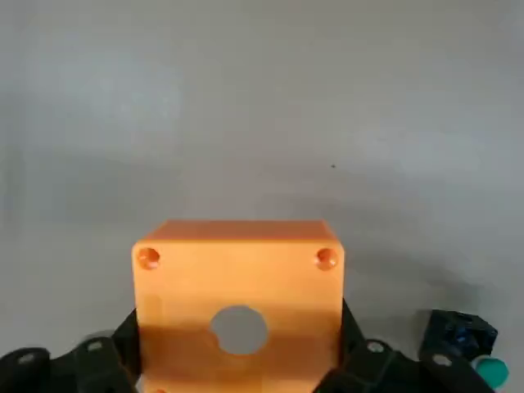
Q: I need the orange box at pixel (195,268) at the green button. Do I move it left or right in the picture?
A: right
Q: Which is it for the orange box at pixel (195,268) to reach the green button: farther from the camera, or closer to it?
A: farther
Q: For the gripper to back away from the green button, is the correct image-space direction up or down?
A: up
